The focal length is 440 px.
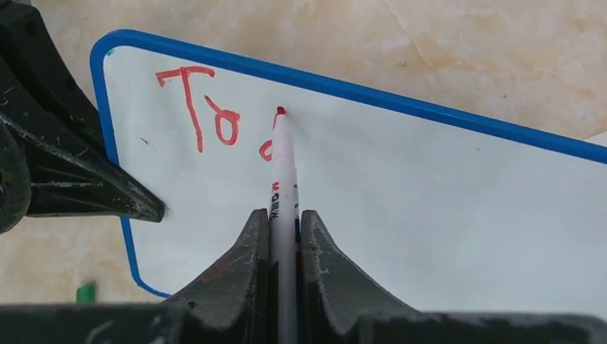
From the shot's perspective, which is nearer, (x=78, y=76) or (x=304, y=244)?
(x=304, y=244)

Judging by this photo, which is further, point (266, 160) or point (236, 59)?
point (266, 160)

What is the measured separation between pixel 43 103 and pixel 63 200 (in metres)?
0.05

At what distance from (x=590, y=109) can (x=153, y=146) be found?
337 mm

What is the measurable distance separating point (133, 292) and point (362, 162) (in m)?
0.24

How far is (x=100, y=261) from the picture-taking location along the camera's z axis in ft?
1.12

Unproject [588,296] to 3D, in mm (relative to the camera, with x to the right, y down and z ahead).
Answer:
(150, 65, 229)

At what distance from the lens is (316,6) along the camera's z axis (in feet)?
1.17

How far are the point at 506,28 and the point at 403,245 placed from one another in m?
0.23

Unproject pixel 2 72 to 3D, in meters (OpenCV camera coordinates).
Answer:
(-0.131, -0.044, 0.186)

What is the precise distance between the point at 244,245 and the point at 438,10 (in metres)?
0.32

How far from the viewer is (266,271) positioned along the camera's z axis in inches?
3.65

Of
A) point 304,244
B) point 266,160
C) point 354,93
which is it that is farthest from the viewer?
point 266,160

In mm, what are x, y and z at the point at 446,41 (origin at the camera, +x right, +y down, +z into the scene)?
(117, -107, 354)

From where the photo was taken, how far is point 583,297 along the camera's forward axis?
23.0 cm

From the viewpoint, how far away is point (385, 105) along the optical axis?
0.17 metres

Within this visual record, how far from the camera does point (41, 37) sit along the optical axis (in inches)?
8.07

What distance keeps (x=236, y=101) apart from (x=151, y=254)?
147mm

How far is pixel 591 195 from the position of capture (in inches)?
7.17

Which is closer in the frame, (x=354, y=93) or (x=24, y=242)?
(x=354, y=93)

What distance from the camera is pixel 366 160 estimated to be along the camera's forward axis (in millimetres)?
193

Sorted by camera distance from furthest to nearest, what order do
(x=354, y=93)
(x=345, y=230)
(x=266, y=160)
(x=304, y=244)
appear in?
(x=345, y=230) → (x=266, y=160) → (x=354, y=93) → (x=304, y=244)

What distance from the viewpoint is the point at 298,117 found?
0.18 meters
